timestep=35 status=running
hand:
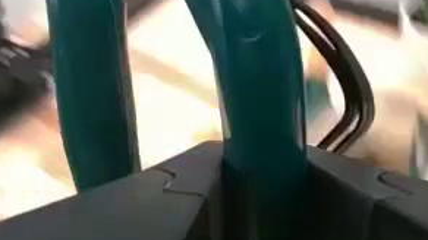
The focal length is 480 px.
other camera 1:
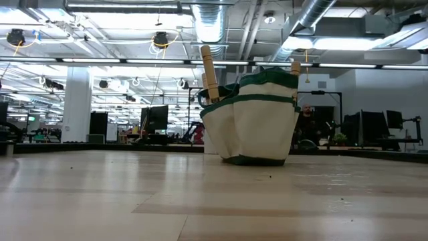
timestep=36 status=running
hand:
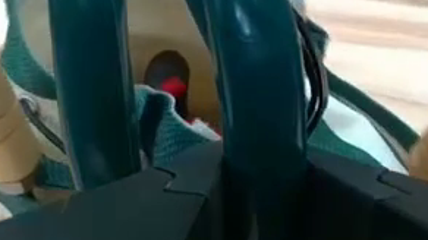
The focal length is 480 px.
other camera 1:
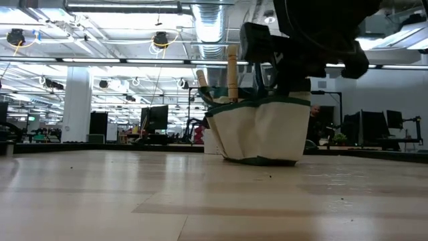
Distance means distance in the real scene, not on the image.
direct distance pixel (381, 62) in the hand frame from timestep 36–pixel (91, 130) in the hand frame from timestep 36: 11.5 inches.
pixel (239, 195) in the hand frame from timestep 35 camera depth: 3.4 inches.
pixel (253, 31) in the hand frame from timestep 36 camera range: 3.1 inches.
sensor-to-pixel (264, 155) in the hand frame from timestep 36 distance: 3.3 inches.
